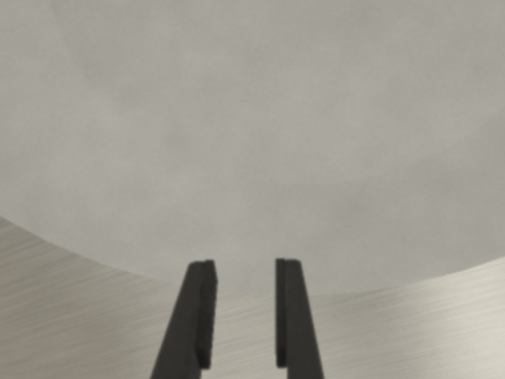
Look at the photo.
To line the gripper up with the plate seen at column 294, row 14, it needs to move 1.2 centimetres to the right.
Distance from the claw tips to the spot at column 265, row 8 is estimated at 7.6 centimetres.
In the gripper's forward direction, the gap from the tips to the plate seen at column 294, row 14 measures 7.2 centimetres.
